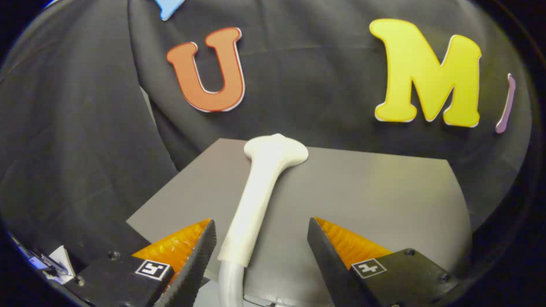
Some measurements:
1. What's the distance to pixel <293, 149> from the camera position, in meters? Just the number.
0.307
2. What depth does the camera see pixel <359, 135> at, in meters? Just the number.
0.459
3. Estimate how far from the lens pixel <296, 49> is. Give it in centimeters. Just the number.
37.8
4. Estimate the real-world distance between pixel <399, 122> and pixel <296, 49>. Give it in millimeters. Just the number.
320
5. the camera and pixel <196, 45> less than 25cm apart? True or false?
False.
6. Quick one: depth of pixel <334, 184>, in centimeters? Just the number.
25.4
